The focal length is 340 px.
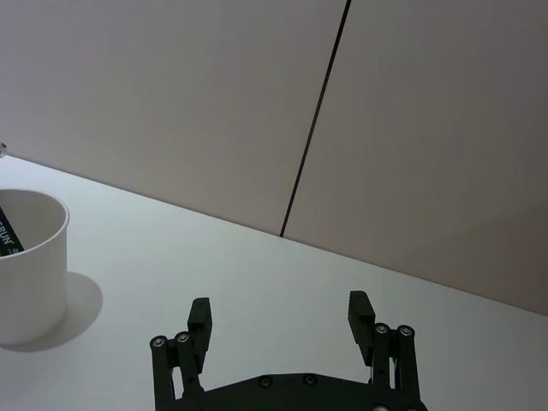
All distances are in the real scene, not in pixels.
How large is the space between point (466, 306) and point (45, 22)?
2.108ft

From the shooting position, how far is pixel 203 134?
434 mm

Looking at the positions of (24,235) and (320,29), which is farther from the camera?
(320,29)

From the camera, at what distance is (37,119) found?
0.467m

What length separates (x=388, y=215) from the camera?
17.32 inches

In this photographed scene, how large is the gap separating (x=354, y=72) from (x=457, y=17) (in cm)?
10.3

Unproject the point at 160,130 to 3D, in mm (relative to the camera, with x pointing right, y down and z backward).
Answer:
(-146, -99, -442)

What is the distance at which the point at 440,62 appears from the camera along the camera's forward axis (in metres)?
0.336

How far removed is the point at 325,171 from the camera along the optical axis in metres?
0.426

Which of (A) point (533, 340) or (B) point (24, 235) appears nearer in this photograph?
(B) point (24, 235)

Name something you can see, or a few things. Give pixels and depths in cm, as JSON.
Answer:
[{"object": "cup", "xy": [29, 266], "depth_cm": 24.1}]

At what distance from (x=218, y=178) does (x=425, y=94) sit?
27.1 cm

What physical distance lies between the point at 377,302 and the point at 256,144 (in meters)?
0.254

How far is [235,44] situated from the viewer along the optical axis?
0.369 meters

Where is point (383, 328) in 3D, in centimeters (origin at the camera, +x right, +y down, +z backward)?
(5.1, 5.6, -15.3)

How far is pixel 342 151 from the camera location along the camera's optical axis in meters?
0.408

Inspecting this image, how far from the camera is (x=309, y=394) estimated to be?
0.354ft

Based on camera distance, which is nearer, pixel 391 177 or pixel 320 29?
pixel 320 29
